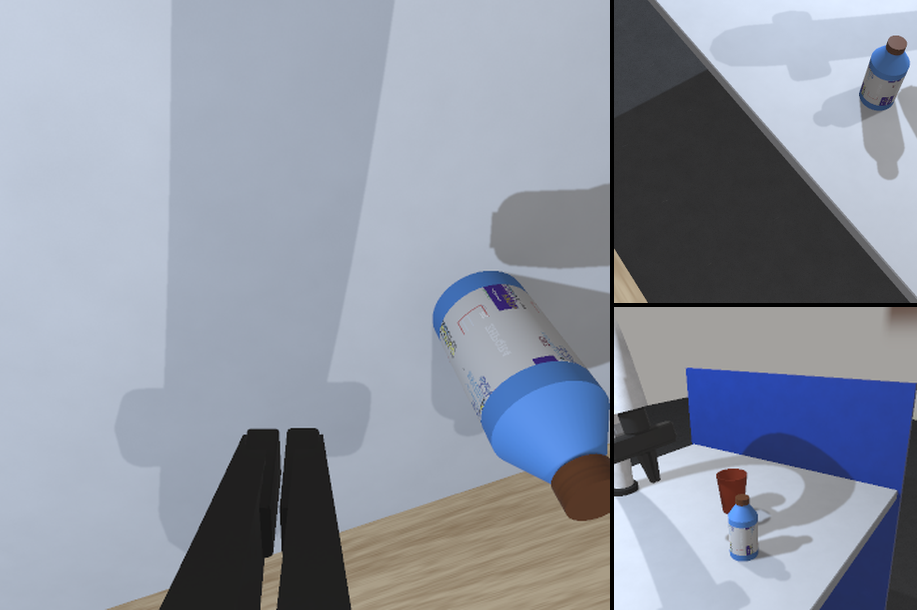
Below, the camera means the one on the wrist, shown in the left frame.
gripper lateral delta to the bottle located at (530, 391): 11 centimetres right
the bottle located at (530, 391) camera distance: 25 centimetres
